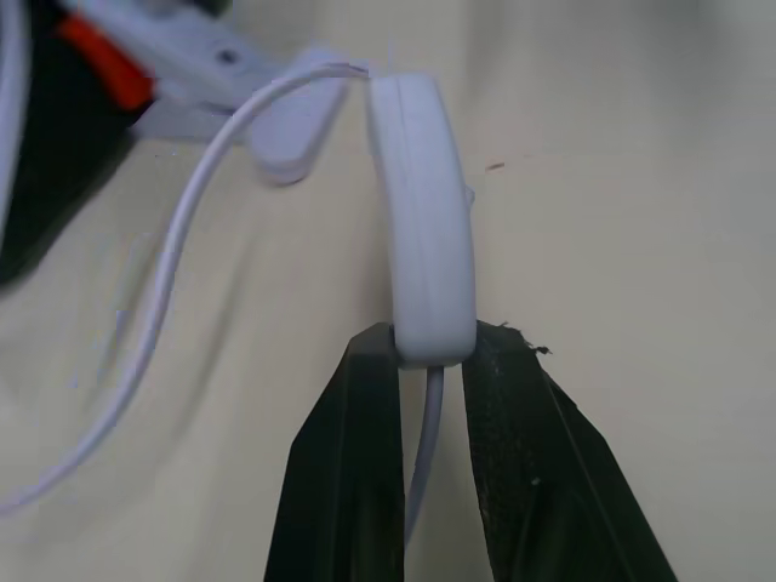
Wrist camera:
Operator: Say the depth of the oblong white switch.
Robot: 80 millimetres
Operator: How much length does the oblong white switch have?
Robot: 53 millimetres
Operator: Estimate the oblong white switch's real width, not how big it looks in the image.
Robot: 14 millimetres
